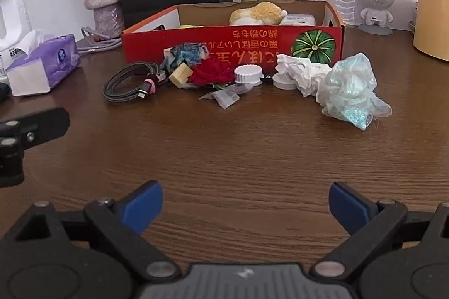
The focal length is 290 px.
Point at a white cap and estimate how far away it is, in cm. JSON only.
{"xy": [246, 74], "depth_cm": 35.8}
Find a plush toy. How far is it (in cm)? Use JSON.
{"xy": [266, 13], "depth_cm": 50.2}
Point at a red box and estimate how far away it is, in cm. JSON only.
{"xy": [257, 44], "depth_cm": 36.9}
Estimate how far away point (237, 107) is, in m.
0.320
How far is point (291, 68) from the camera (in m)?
0.326
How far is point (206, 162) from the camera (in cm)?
24.2
